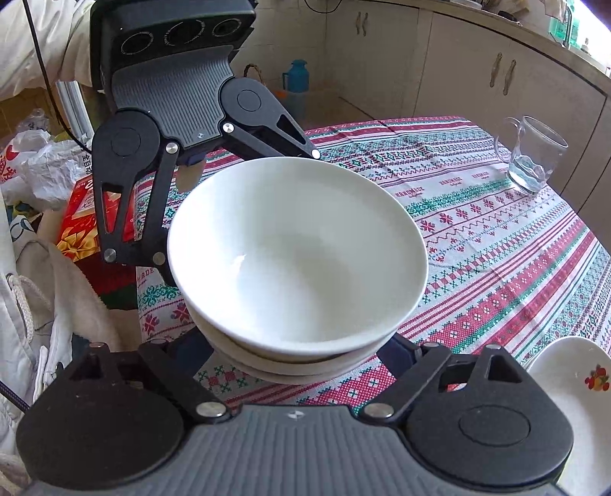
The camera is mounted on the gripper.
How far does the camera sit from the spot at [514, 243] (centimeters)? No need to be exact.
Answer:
about 24cm
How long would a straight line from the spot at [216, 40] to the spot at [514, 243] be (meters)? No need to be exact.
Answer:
about 0.33m
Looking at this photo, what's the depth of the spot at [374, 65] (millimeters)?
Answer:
about 1166mm
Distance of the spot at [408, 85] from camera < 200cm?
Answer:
yes
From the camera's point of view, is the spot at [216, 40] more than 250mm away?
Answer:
no
